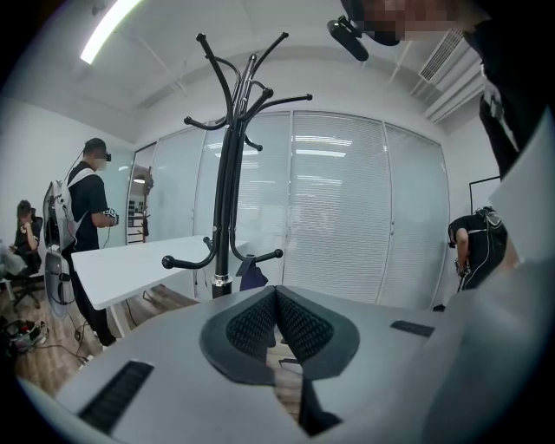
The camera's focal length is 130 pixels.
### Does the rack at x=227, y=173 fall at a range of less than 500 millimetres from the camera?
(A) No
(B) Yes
(B) Yes

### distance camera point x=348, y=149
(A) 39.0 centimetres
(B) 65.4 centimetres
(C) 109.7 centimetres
(C) 109.7 centimetres

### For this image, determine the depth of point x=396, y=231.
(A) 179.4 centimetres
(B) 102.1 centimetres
(B) 102.1 centimetres

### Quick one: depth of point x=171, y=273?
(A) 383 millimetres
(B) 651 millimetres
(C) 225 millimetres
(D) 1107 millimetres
(A) 383 millimetres

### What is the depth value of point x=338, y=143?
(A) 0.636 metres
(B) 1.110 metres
(B) 1.110 metres

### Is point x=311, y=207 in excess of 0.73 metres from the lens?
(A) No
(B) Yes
(B) Yes

